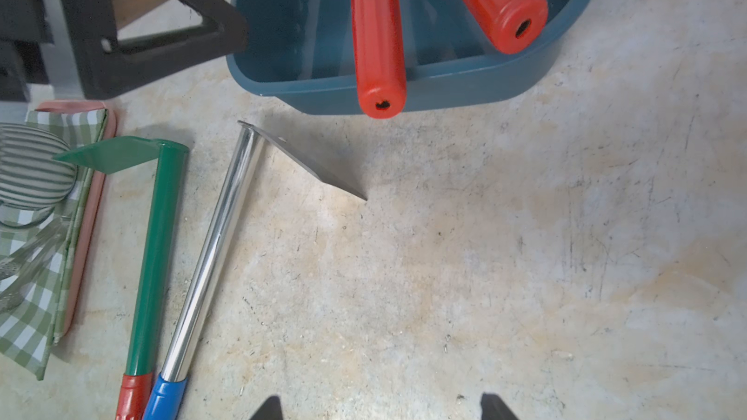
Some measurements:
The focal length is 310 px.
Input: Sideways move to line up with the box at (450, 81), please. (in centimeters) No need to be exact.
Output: right: 4 cm
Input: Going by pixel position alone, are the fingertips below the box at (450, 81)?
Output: yes
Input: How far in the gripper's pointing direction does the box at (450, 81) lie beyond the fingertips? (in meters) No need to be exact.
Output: approx. 0.13 m
